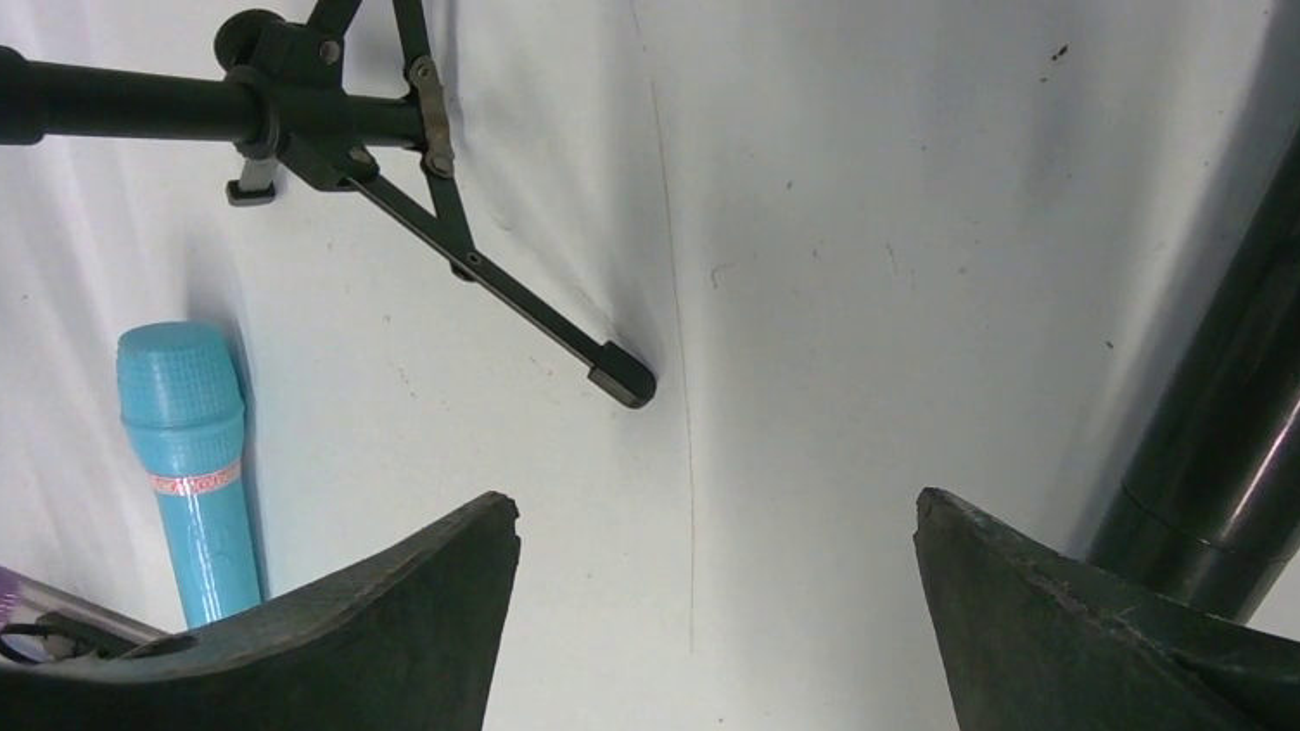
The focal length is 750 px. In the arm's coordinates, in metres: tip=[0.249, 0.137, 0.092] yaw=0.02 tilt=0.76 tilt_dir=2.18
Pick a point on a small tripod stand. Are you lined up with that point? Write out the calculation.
Small tripod stand: pixel (282, 111)
Going straight down, the gripper lands at: (842, 412)
Error right in the picture ~ -0.125 m
Error up in the picture ~ 0.082 m
Picture right, in the arm's axes = (cos(yaw), sin(yaw)) = (cos(0.02), sin(0.02)) = (1.000, 0.020)
Picture up, in the arm's axes = (-sin(yaw), cos(yaw)) = (-0.020, 1.000)
Move = error right * picture right + error up * picture up = -0.125 * (1.000, 0.020) + 0.082 * (-0.020, 1.000) = (-0.127, 0.080) m
Target = tip + move = (0.249, 0.137) + (-0.127, 0.080) = (0.122, 0.217) m
Length of the move = sqrt((-0.127)**2 + 0.080**2) = 0.150 m
Lined up (within 0.02 m)? 0.150 >= 0.02, so no
